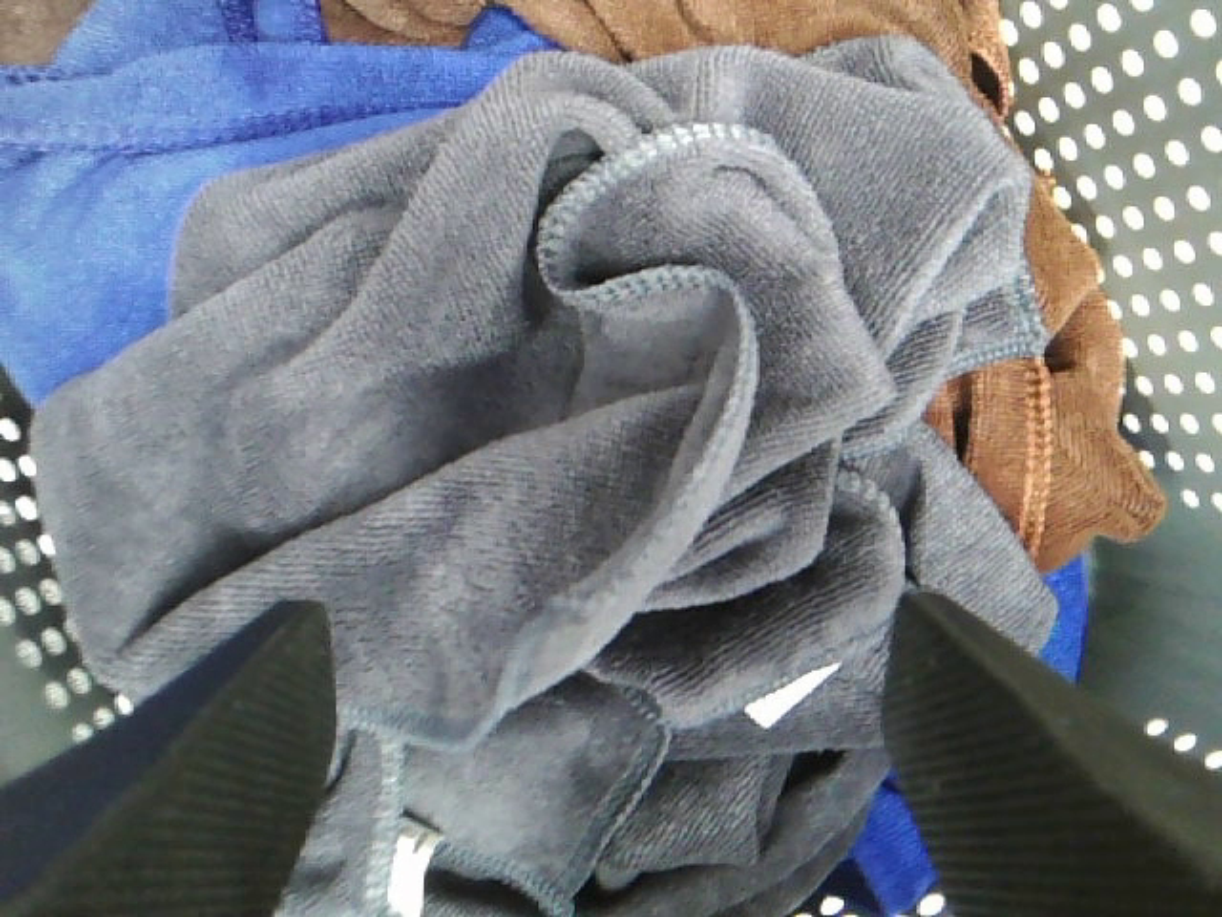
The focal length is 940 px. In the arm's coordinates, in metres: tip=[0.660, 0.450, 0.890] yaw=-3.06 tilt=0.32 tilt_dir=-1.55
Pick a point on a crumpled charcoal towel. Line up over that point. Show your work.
Crumpled charcoal towel: pixel (575, 423)
Where the gripper would land: (601, 621)
Offset right in the picture ~ -0.004 m
Offset up in the picture ~ 0.028 m
Picture right, in the arm's axes = (cos(yaw), sin(yaw)) = (cos(-3.06), sin(-3.06)) = (-0.997, -0.082)
Picture up, in the arm's axes = (-sin(yaw), cos(yaw)) = (0.082, -0.997)
Move = offset right * picture right + offset up * picture up = -0.004 * (-0.997, -0.082) + 0.028 * (0.082, -0.997) = (0.006, -0.028) m
Goal = tip + move = (0.660, 0.450) + (0.006, -0.028) = (0.666, 0.422) m
Distance to move = sqrt(0.006**2 + (-0.028)**2) = 0.029 m
Lined up before moving (within 0.02 m)? 0.029 >= 0.02, so no
